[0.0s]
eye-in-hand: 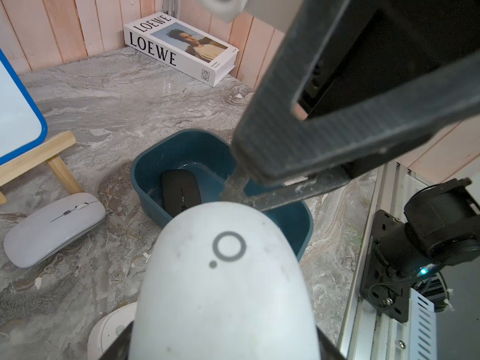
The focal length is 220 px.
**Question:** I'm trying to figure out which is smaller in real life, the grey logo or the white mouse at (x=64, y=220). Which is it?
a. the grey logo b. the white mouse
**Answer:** a

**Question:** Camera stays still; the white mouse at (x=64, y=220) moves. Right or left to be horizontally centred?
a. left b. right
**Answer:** b

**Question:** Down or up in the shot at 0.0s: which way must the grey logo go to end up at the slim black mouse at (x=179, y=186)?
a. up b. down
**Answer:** a

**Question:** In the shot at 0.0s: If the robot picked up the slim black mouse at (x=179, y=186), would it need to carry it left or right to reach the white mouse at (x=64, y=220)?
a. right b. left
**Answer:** b

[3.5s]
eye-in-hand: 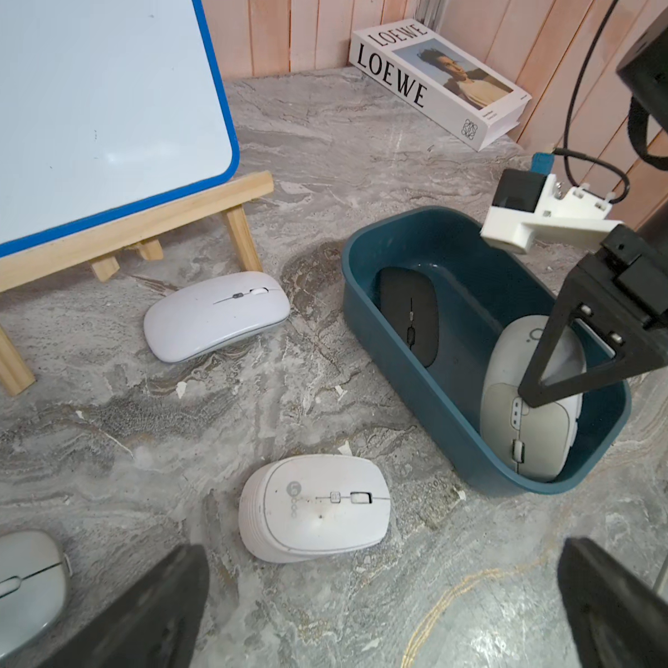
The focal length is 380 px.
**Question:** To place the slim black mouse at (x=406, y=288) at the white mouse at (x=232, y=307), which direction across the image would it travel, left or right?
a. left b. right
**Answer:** a

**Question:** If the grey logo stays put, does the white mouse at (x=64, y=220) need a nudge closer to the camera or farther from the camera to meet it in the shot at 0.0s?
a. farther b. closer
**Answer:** b

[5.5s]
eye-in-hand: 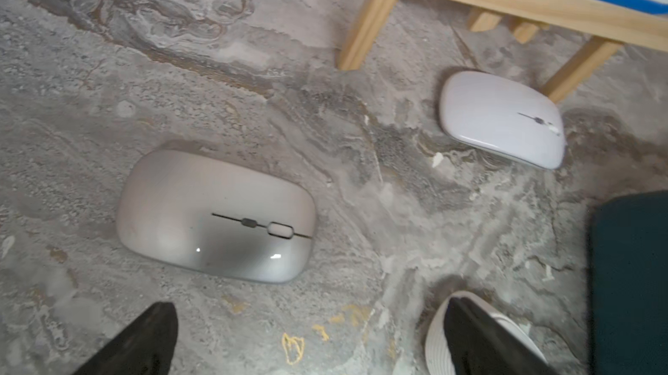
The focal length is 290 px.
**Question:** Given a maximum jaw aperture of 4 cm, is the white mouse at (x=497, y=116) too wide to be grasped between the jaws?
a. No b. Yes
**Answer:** b

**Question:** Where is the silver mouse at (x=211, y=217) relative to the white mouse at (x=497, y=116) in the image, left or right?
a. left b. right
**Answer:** a

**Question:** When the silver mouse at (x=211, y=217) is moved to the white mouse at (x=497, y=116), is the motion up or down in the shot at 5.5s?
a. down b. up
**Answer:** b

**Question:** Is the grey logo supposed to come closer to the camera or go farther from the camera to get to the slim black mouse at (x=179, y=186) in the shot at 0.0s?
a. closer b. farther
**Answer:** b

